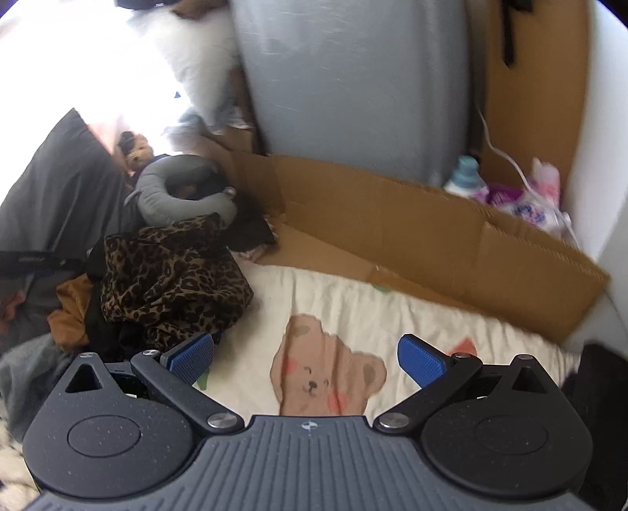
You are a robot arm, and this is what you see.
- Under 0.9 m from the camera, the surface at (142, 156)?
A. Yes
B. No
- A
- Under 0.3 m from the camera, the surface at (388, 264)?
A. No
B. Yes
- A
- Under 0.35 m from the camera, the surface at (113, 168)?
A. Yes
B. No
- B
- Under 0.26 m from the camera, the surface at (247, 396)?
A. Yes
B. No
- B
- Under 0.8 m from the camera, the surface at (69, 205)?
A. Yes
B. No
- A
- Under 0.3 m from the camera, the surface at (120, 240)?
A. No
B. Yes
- A
